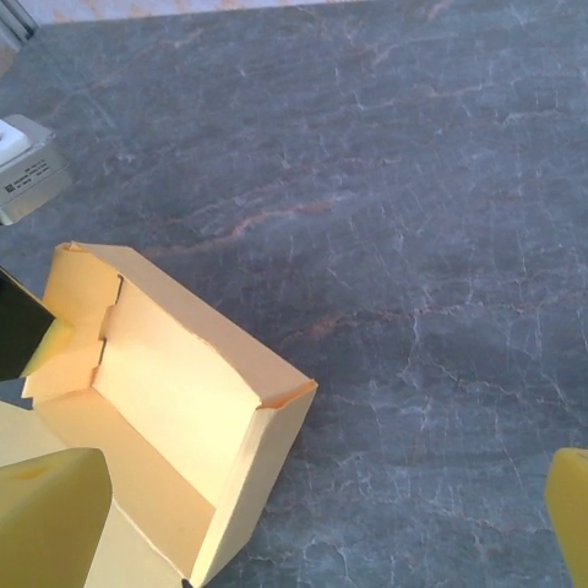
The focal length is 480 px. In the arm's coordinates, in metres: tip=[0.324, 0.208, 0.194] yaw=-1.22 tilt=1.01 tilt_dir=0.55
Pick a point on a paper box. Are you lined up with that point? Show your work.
Paper box: pixel (194, 410)
Spot straight below the gripper: (431, 527)
Offset right in the picture ≈ -0.118 m
Offset up in the picture ≈ 0.058 m
Picture right, in the arm's axes = (cos(yaw), sin(yaw)) = (cos(-1.22), sin(-1.22)) = (0.344, -0.939)
Picture up, in the arm's axes = (-sin(yaw), cos(yaw)) = (0.939, 0.344)
Move = offset right · picture right + offset up · picture up = -0.118 · (0.344, -0.939) + 0.058 · (0.939, 0.344) = (0.014, 0.131) m
Goal = tip + move = (0.324, 0.208) + (0.014, 0.131) = (0.338, 0.339) m
Distance to move = √(0.014² + 0.131²) = 0.132 m
Lined up (within 0.02 m)? 0.132 ≥ 0.02, so no
